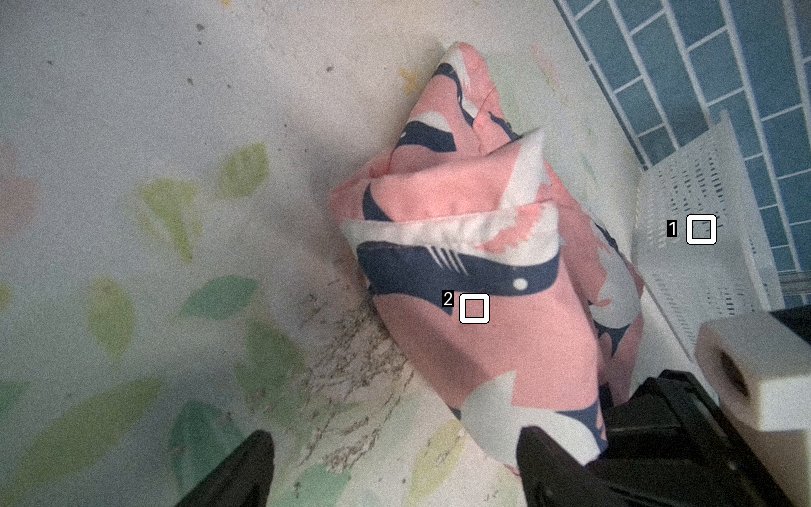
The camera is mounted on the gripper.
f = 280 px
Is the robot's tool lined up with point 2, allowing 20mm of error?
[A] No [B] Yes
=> [A] No
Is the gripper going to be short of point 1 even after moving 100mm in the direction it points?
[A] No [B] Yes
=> [B] Yes
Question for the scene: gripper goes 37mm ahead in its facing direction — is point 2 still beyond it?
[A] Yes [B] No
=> [B] No
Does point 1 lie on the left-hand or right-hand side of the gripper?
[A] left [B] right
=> [B] right
